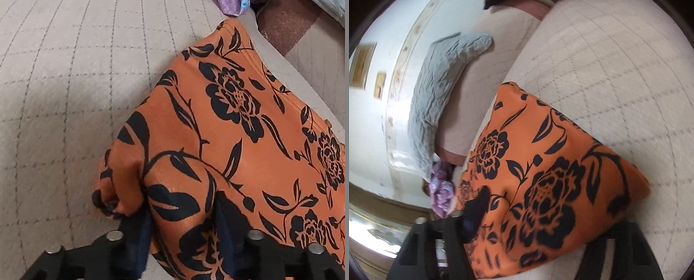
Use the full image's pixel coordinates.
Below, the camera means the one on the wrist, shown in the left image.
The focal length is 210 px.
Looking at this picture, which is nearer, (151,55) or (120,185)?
(120,185)

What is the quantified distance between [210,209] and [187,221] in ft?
0.047

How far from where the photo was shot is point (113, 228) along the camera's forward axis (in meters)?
0.116

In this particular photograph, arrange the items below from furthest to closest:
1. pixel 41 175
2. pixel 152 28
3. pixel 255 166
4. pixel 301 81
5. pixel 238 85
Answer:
pixel 301 81 → pixel 152 28 → pixel 238 85 → pixel 255 166 → pixel 41 175

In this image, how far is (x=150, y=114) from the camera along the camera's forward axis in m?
0.104

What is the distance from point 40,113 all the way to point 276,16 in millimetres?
473

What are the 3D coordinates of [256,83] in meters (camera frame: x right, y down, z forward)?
(0.090, -0.062, 0.202)

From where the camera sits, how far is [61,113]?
5.22 inches

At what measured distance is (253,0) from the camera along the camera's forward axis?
1.228ft

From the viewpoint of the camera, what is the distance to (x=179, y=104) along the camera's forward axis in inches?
4.77

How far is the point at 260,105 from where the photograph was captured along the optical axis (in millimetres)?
183

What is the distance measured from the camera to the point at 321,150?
0.214 meters

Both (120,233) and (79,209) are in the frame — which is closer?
(120,233)

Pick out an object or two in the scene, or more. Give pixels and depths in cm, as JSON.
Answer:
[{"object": "quilted beige bed cover", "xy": [32, 81], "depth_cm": 13.1}, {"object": "orange floral garment", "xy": [249, 128], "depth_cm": 15.9}]

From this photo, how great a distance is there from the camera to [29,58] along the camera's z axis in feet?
0.450

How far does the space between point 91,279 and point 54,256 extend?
0.021 metres

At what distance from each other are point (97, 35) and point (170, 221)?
18.4 centimetres

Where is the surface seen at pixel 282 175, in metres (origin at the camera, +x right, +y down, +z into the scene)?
(0.095, 0.030, 0.158)
